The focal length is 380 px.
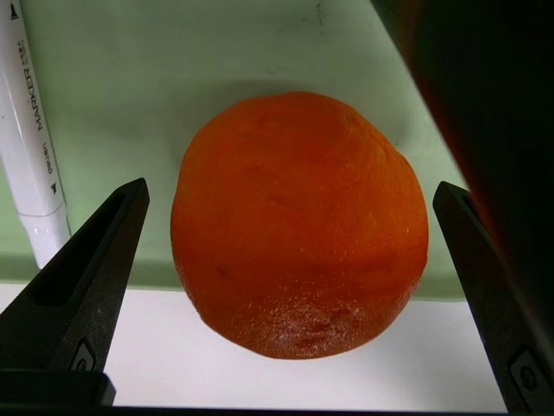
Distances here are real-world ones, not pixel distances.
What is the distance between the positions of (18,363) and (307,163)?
2.62 inches

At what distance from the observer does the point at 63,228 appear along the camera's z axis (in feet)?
0.499

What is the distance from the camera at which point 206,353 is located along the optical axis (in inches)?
8.59

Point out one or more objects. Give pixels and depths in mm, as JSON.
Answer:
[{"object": "white marker", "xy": [21, 127], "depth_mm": 121}, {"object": "orange", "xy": [298, 226], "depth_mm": 87}]

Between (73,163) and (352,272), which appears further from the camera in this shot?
(73,163)

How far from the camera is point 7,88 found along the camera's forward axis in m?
0.113

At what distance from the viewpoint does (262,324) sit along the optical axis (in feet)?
0.280

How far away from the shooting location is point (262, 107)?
0.093 m

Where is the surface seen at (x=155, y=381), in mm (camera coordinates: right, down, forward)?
(-78, 112, 236)

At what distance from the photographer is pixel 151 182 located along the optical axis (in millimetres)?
149

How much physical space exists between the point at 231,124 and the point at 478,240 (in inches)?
2.68

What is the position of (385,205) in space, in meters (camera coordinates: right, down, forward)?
(0.024, -0.001, 0.085)

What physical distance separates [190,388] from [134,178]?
0.524ft

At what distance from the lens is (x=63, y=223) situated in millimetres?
151

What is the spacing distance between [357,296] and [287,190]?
0.093 ft

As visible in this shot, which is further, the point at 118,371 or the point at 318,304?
the point at 118,371

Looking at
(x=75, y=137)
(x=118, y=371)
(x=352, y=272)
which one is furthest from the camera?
(x=118, y=371)

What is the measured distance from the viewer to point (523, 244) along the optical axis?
9.1 centimetres
